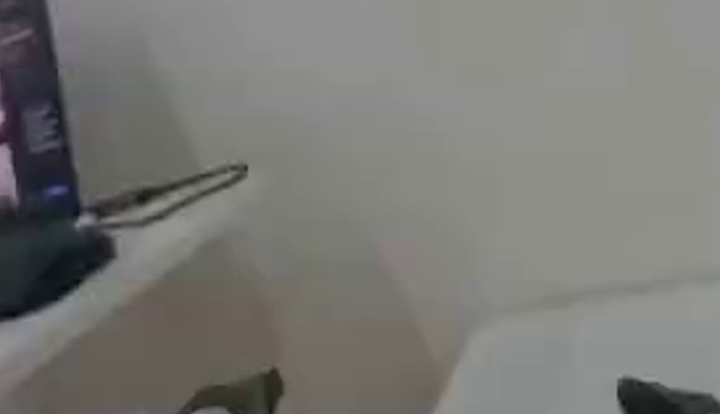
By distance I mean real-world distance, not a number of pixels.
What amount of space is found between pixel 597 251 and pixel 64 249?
18.19 inches

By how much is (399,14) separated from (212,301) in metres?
0.383

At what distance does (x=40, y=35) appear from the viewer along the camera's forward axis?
0.783 metres

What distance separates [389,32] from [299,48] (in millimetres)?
92

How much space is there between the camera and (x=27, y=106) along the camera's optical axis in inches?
31.25

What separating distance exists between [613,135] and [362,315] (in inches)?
12.53

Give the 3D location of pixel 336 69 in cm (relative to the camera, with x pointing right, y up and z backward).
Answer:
(-2.1, 13.0, -82.3)

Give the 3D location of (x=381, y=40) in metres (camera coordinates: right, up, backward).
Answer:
(0.021, 0.153, -0.797)

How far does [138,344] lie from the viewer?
3.322 ft

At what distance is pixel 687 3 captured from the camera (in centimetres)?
68.7

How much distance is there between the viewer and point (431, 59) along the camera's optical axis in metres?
0.786

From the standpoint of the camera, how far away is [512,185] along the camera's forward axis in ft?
2.616

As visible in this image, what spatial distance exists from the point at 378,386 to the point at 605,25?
17.35 inches

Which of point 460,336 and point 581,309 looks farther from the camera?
point 460,336

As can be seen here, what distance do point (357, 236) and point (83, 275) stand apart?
344mm

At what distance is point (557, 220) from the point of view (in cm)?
79.2

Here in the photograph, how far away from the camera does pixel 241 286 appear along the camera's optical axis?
94.1 cm

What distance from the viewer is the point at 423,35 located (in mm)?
780

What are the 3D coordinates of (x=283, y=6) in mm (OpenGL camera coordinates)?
(-70, 190, -820)
